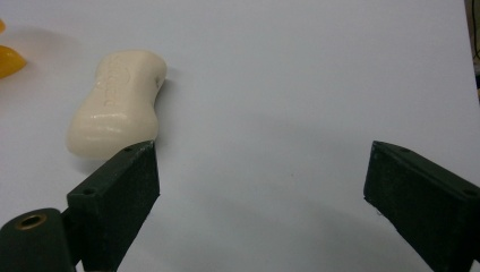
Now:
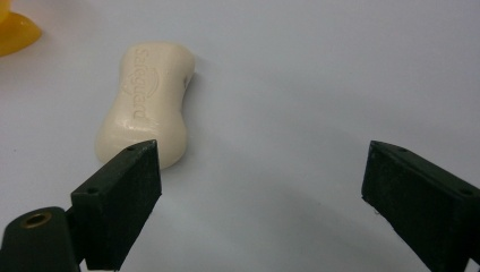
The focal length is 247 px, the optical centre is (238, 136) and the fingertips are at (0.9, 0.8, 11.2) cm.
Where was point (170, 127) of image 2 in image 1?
[139, 113]
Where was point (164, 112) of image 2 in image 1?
[134, 101]
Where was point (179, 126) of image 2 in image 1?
[149, 113]
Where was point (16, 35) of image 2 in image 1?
[2, 65]
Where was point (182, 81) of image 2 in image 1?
[154, 80]
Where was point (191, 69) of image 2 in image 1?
[163, 72]
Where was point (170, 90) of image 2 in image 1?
[141, 84]
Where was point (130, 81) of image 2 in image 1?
[103, 79]
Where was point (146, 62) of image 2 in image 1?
[119, 65]
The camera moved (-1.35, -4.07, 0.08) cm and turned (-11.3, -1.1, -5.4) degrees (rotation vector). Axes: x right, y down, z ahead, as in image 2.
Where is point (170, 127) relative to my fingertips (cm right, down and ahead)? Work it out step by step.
Match in image 1: (139, 113)
Lens distortion: small
Without the rotation = (139, 113) rotated by (11.3, 1.1, 5.4) degrees = (145, 53)
Shift in y = 53 - 127 = -74 px
Pixels from centre = 53 - 136 = -83 px
Depth = (focal length · move down - pixels from centre · move ahead) / shift = (247 · (-4.07) - (-83) · 0.08) / (-74) = (-1005.29 - (-6.64)) / (-74) = -998.65 / (-74) = 13.5 cm
Right of the camera = (x - centre x) · depth / focal length = (170 - 238) · 13.5 / 247 = -3.7 cm
Down from the camera = (y - centre y) · depth / focal length = (127 - 136) · 13.5 / 247 = -0.5 cm
Offset = (right, down, depth) - fingertips = (-3.7, -0.5, 13.5) - (0.9, 0.8, 11.2) = (-4.6, -1.3, 2.3) cm
If I closed now, would that point be between the fingertips? no
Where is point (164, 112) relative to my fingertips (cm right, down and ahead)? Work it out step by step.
Match in image 1: (134, 101)
Lens distortion: small
Without the rotation = (134, 101) rotated by (11.3, 1.1, 5.4) degrees = (140, 40)
Shift in y = 40 - 112 = -72 px
Pixels from centre = 40 - 136 = -96 px
Depth = (focal length · move down - pixels from centre · move ahead) / shift = (247 · (-4.07) - (-96) · 0.08) / (-72) = (-1005.29 - (-7.68)) / (-72) = -997.61 / (-72) = 13.9 cm
Right of the camera = (x - centre x) · depth / focal length = (164 - 238) · 13.9 / 247 = -4.2 cm
Down from the camera = (y - centre y) · depth / focal length = (112 - 136) · 13.9 / 247 = -1.4 cm
Offset = (right, down, depth) - fingertips = (-4.2, -1.4, 13.9) - (0.9, 0.8, 11.2) = (-5.1, -2.2, 2.7) cm
If I closed now, would that point be between the fingertips? no
